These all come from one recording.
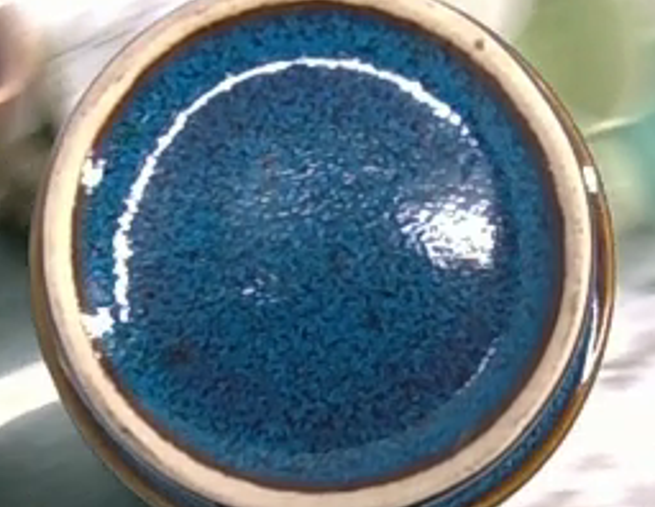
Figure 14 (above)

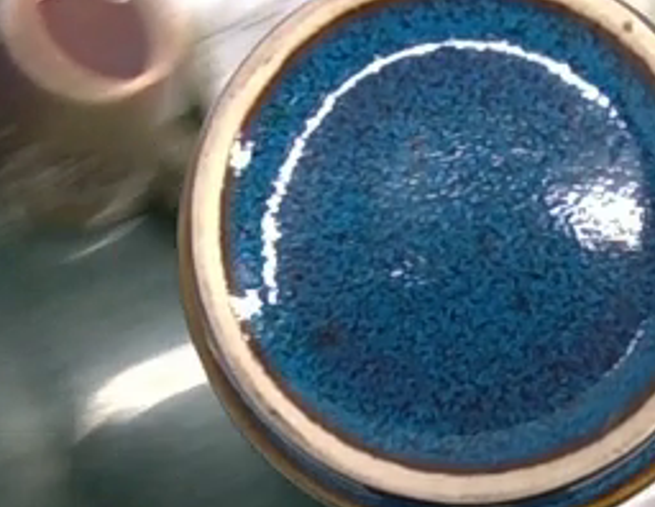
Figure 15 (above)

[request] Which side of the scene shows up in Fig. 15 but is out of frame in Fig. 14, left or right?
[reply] Left
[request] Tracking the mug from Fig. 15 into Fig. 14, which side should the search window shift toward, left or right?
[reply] Left
